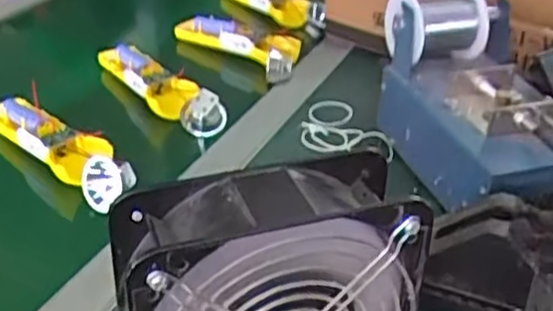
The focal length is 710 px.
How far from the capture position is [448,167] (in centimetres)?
56.8

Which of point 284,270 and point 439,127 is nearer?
point 284,270

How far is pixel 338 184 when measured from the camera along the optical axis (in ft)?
1.205

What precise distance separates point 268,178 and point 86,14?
838mm

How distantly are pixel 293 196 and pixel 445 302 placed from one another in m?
0.195

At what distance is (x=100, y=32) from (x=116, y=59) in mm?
341

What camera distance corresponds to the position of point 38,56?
1182mm

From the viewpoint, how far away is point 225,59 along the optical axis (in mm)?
892

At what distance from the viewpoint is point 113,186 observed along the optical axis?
572mm

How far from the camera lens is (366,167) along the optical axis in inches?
14.82

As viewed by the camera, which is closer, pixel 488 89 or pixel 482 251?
pixel 482 251

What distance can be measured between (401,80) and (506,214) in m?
0.208

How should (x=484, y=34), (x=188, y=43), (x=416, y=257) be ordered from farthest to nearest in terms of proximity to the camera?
1. (x=188, y=43)
2. (x=484, y=34)
3. (x=416, y=257)

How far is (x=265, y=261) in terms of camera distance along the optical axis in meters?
0.314

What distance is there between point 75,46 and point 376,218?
92.6 cm

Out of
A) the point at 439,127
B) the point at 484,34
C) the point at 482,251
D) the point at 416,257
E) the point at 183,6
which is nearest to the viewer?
the point at 416,257

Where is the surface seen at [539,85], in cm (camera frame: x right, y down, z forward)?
(24.2, -6.4, 65.1)

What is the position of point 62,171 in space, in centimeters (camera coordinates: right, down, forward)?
(-18.2, 1.3, 59.8)

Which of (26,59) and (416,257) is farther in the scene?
(26,59)

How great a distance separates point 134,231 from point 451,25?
41.4 centimetres

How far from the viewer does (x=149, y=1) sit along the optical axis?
121.9cm

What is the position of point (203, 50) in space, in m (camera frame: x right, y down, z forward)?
(-0.095, -0.136, 0.908)

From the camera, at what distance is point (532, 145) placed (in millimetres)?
537
